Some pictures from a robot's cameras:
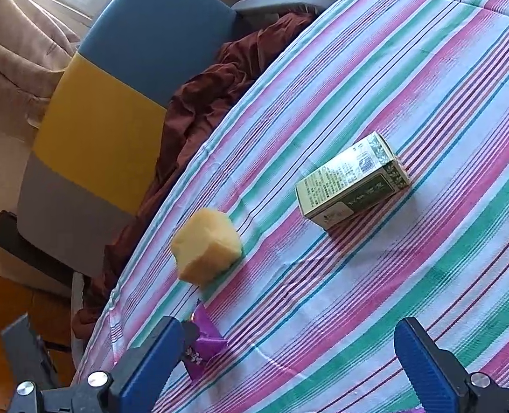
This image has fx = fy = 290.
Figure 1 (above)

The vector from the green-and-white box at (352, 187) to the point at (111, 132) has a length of eighty-six centimetres.
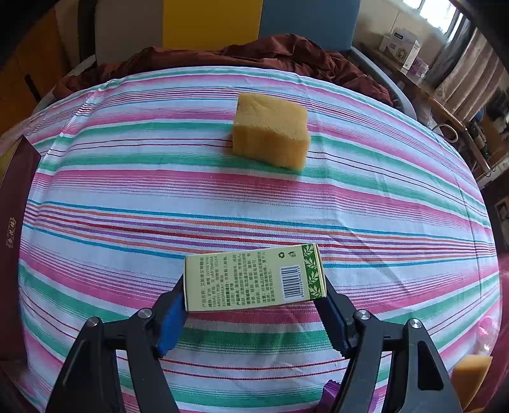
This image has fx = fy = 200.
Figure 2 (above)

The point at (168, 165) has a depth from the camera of fifteen centimetres.
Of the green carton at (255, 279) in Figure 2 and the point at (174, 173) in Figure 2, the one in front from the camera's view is the green carton at (255, 279) in Figure 2.
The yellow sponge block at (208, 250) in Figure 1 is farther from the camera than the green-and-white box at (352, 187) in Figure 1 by eight centimetres.
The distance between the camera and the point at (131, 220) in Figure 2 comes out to twelve centimetres.
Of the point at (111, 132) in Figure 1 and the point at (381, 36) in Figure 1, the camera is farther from the point at (111, 132) in Figure 1.
